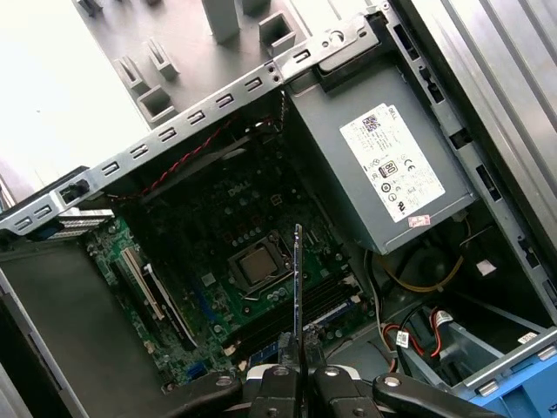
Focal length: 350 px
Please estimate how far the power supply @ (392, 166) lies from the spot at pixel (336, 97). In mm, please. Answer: about 63 millimetres
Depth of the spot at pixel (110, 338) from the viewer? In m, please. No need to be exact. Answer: about 0.34 metres
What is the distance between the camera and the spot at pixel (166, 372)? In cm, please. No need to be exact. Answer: about 38 centimetres
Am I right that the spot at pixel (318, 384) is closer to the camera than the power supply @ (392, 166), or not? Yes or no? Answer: yes
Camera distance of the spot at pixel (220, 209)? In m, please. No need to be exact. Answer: about 0.38 metres
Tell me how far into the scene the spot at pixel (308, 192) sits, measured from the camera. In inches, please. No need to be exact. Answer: about 15 inches
